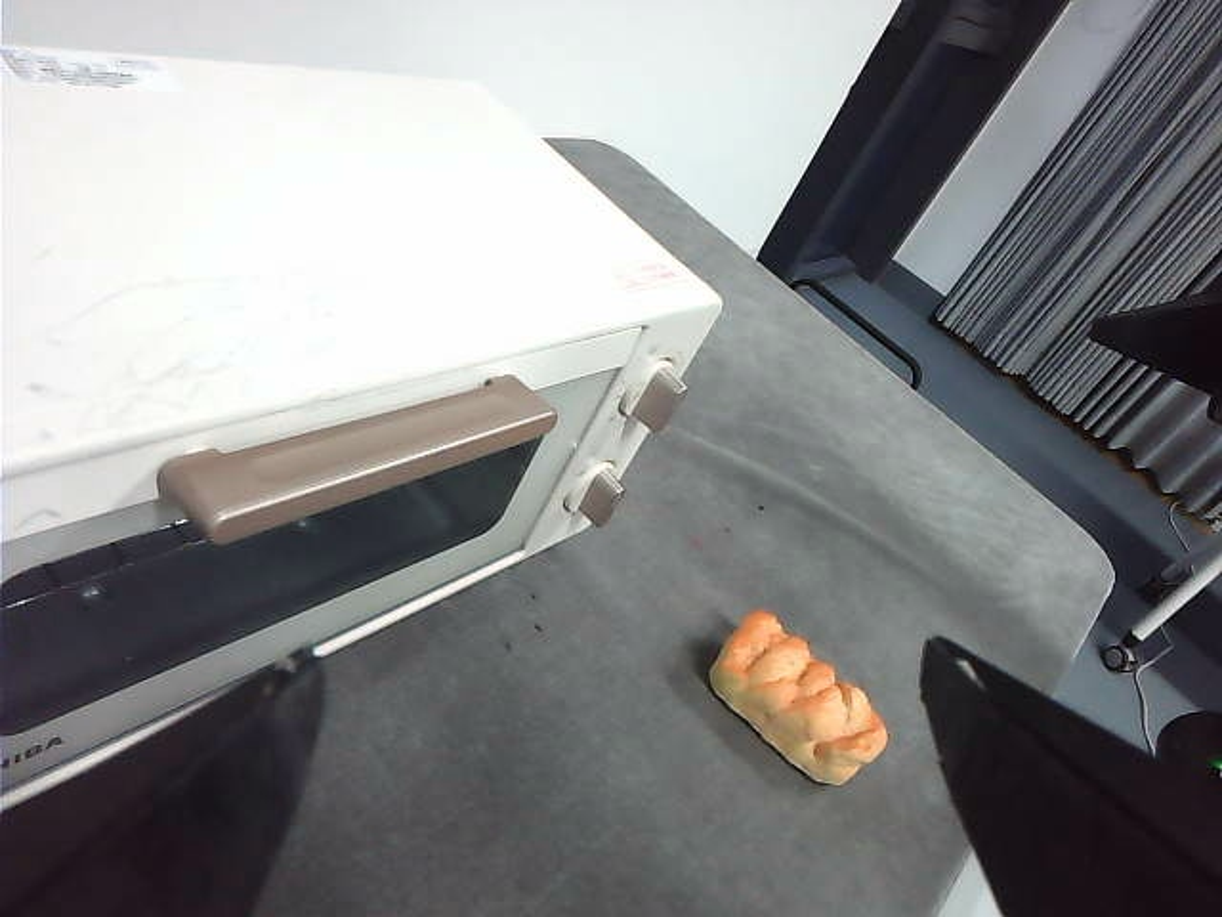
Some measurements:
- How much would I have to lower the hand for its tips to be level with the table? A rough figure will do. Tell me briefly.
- To bring its tips level with the table, the hand must descend 29 centimetres.
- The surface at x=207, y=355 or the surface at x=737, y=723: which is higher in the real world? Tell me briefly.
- The one that's higher is the surface at x=207, y=355.
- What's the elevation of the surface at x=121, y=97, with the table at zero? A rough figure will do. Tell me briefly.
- Relative to the table, the height of the surface at x=121, y=97 is 20 centimetres.
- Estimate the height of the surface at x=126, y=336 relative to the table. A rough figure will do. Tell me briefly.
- Measured up from the table, the surface at x=126, y=336 is at 20 centimetres.
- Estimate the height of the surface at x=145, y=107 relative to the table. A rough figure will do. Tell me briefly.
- The surface at x=145, y=107 is 20 centimetres above the table.
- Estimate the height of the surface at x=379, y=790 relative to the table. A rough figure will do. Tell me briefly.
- The surface at x=379, y=790 is 0 centimetres above the table.
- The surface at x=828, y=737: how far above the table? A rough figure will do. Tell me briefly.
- Measured up from the table, the surface at x=828, y=737 is at 4 centimetres.
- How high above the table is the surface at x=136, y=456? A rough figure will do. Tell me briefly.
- The surface at x=136, y=456 is 19 centimetres above the table.
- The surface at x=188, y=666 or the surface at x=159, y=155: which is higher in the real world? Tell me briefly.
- Of the surface at x=188, y=666 and the surface at x=159, y=155, the surface at x=159, y=155 is higher.
